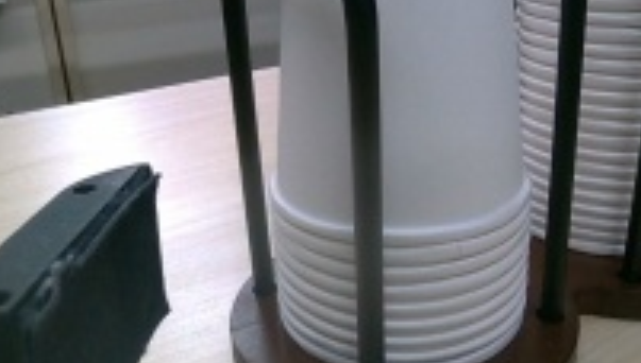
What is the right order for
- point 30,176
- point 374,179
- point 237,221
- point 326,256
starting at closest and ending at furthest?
point 374,179, point 326,256, point 237,221, point 30,176

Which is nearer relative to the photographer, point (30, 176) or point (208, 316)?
point (208, 316)

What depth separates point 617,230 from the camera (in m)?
0.233

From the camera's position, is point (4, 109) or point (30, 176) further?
point (4, 109)

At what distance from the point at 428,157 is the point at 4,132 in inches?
13.77

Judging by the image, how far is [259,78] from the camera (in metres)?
0.533

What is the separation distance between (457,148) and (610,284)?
0.094 m

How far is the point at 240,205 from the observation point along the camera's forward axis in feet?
1.073

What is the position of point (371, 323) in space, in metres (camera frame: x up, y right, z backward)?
(-0.034, 0.013, -0.169)

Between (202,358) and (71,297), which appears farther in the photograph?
(202,358)

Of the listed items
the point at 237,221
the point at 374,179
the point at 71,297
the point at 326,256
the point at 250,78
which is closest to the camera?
the point at 71,297

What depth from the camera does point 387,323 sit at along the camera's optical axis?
0.182 metres

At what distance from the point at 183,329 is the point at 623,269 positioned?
0.148 meters

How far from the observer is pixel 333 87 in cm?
16.6

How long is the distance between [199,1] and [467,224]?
5.112 feet

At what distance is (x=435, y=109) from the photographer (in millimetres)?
164

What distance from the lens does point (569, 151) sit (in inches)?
7.39

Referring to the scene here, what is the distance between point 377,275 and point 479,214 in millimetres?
32

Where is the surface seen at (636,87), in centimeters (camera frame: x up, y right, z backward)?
(3.0, 10.0, -21.3)

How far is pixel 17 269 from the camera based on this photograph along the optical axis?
0.241 feet

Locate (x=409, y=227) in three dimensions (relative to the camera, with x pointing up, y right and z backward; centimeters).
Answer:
(-1.1, 2.2, -17.2)

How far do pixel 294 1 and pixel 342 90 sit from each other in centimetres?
2.6

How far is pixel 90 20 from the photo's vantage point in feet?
5.044
